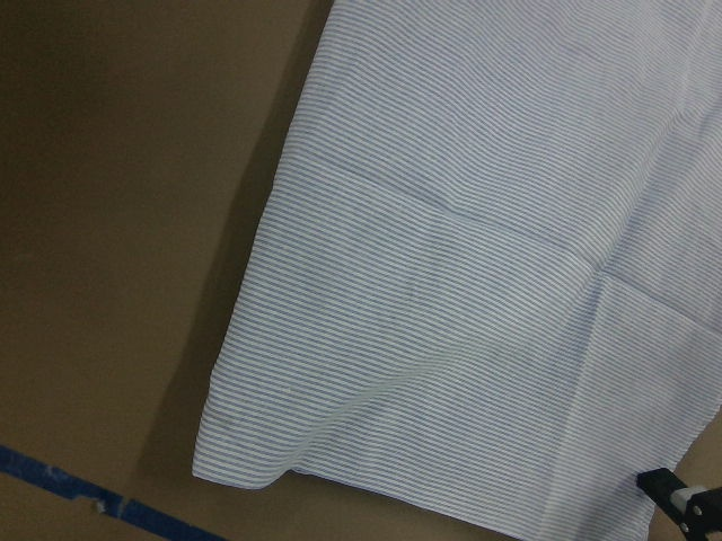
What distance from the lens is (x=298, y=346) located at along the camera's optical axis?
0.231 meters

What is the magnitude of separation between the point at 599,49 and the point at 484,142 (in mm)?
95

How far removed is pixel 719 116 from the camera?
1.065 feet

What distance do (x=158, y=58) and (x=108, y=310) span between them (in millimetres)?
111

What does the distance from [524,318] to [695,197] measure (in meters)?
0.143

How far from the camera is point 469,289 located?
10.23 inches

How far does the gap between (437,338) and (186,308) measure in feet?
0.390

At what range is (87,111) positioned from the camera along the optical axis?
0.219m

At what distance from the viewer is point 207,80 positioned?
0.234 m

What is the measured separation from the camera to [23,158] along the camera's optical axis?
21.2 centimetres

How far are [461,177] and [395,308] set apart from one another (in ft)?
0.243

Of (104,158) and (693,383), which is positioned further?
(693,383)

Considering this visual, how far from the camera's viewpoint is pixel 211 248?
24.0 centimetres

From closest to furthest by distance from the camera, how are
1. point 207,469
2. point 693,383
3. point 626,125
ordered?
point 207,469, point 626,125, point 693,383

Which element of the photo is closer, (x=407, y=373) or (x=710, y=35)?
(x=407, y=373)

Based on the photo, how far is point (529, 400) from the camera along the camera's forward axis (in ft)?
0.941

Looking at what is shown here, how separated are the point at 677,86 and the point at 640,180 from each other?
6.5cm

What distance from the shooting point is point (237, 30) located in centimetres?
23.7

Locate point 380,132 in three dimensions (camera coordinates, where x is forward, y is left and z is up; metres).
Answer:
(0.243, -0.009, 0.065)

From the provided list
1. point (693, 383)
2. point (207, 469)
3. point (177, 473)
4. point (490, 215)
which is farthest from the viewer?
point (693, 383)

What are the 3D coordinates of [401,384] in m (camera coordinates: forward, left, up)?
(0.256, -0.019, -0.054)

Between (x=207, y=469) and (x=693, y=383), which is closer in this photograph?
(x=207, y=469)

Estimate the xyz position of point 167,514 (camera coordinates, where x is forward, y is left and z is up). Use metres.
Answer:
(0.242, 0.089, -0.111)
